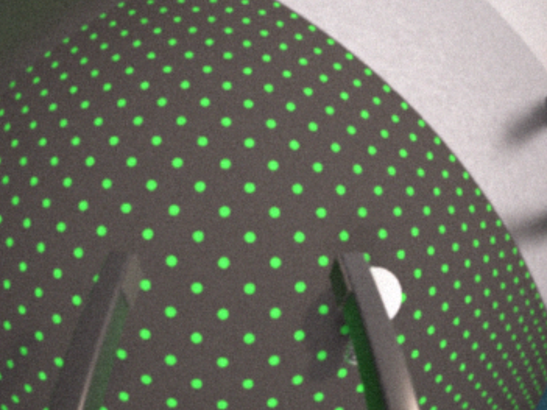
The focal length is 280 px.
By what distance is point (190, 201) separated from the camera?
23.3cm

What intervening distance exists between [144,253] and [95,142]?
12.1 centimetres

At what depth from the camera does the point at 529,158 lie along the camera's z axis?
59.62 inches

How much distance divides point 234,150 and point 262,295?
5.24 inches

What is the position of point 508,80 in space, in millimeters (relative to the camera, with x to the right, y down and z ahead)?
(2230, -1033, 1721)

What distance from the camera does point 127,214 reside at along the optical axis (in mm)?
218

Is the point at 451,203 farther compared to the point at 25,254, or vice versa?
the point at 451,203

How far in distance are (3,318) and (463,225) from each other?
1.722 feet

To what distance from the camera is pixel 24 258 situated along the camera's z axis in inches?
7.27

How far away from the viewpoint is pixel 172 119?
9.68 inches

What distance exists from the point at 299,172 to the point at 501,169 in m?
1.853

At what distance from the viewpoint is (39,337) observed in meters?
0.173

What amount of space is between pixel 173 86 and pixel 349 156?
197 mm

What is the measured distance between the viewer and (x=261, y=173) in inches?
9.91

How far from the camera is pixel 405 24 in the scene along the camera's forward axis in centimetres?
149.8

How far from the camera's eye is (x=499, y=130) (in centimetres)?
146.7

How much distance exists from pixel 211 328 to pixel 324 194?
15.8 centimetres

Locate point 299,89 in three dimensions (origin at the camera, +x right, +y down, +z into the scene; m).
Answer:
(0.032, -0.124, 0.282)

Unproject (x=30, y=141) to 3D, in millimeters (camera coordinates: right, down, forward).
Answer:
(-259, -64, 207)
